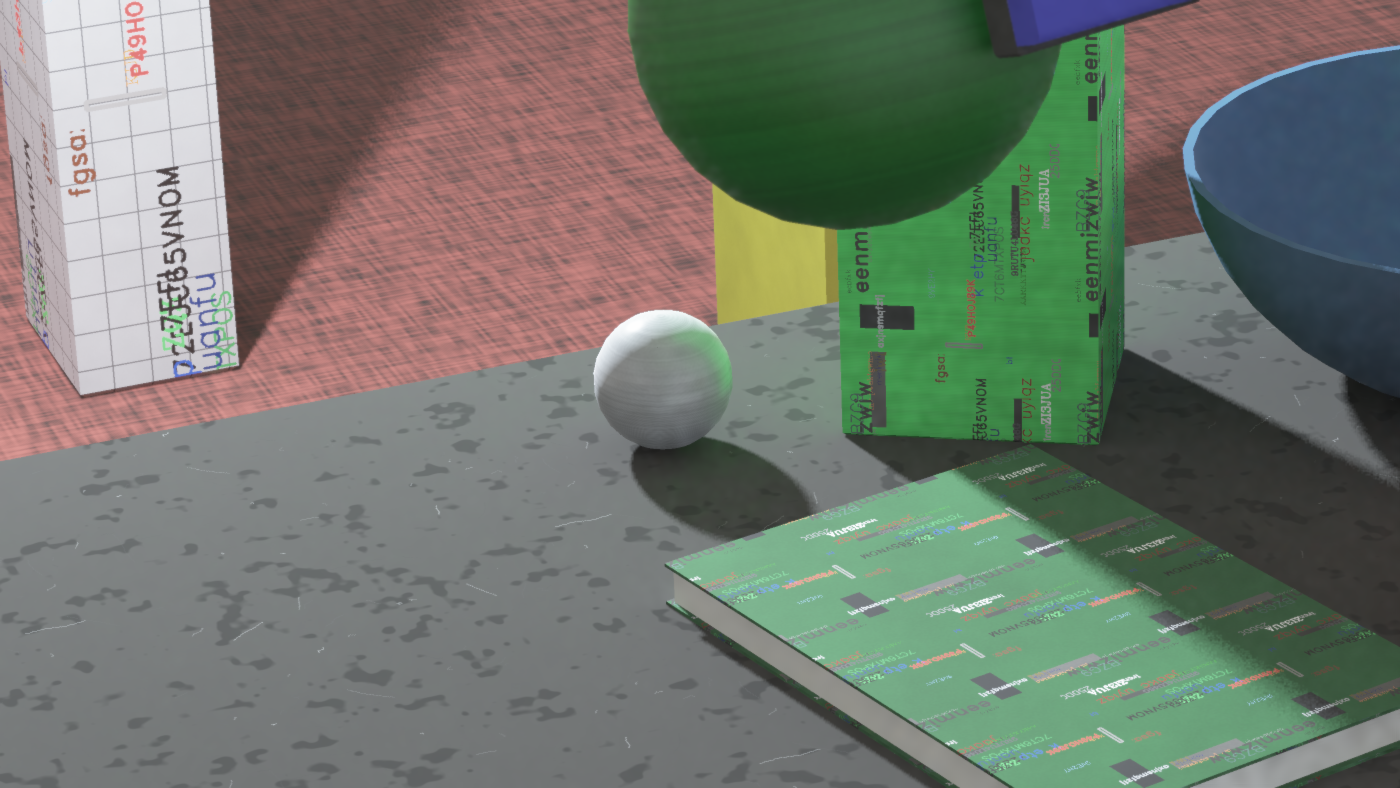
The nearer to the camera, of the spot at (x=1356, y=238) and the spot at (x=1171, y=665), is the spot at (x=1171, y=665).
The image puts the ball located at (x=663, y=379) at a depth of 4.6 feet.
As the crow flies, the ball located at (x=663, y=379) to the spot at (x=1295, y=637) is 0.7 feet.
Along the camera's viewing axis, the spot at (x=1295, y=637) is 4.2 feet out.
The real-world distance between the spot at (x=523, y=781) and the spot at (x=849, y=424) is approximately 0.7 feet.
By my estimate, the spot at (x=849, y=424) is 4.7 feet from the camera.
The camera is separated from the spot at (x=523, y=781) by 4.1 feet.
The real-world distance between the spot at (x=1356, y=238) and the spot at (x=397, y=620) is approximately 1.1 feet.
